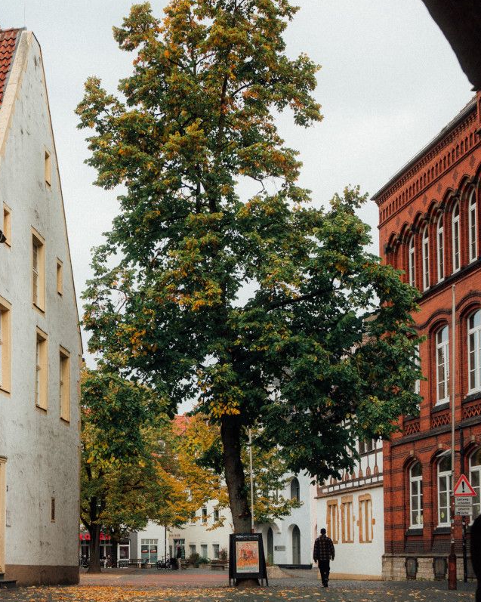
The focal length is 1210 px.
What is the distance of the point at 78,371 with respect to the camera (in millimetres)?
34551

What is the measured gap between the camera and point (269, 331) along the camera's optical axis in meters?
28.4

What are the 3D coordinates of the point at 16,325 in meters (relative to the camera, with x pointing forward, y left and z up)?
(26.95, 5.03, -0.56)

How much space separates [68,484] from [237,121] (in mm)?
10699

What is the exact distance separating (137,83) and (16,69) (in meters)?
4.08

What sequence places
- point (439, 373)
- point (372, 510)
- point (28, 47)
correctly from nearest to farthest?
point (28, 47) < point (439, 373) < point (372, 510)

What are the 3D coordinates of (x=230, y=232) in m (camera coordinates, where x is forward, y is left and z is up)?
(29.86, 0.24, 1.70)

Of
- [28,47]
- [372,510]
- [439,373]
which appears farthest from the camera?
[372,510]

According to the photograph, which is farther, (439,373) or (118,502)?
(118,502)

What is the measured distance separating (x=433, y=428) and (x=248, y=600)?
21.0 m

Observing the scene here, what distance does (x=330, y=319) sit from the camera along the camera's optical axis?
97.1ft

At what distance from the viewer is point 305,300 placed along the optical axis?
29951 mm

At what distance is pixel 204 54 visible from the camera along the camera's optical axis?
30947 mm

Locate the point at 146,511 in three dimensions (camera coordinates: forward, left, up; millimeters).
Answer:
(57186, 4485, -10014)

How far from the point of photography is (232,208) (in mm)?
29934

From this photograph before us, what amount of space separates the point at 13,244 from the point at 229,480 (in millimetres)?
7664

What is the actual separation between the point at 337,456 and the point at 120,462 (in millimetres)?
5775

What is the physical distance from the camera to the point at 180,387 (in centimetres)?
2969

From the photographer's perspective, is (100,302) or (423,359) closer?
(100,302)

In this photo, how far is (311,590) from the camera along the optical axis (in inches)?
1090

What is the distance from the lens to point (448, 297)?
39717mm

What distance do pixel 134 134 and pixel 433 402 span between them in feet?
53.2
